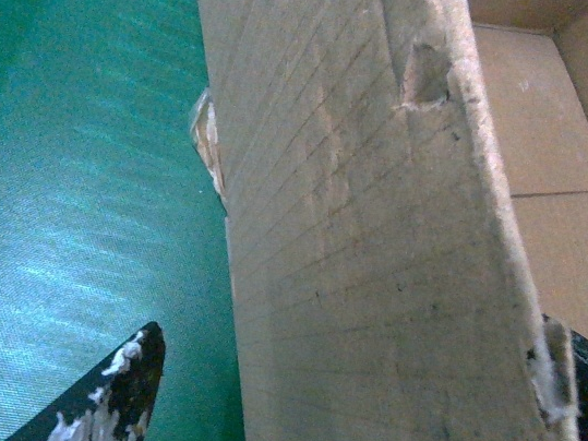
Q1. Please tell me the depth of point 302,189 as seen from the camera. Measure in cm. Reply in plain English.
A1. The camera is separated from point 302,189 by 10.4 cm.

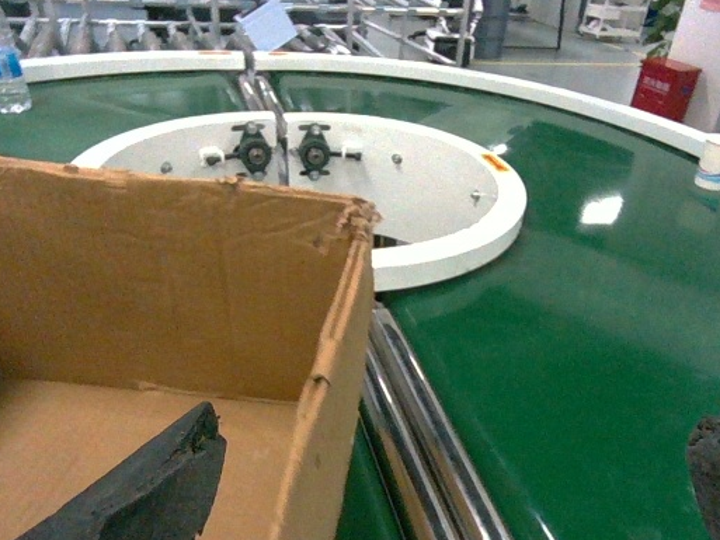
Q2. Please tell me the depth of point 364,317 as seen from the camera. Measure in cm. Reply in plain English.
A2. The camera is separated from point 364,317 by 32.8 cm.

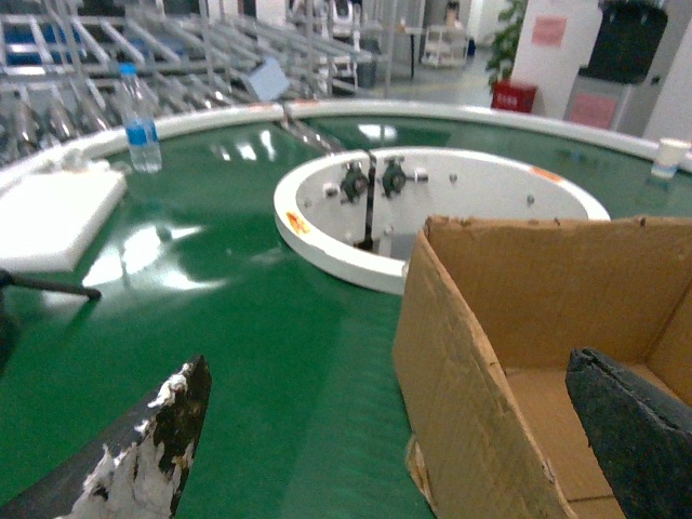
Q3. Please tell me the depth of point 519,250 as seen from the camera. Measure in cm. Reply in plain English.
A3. The camera is separated from point 519,250 by 40.5 cm.

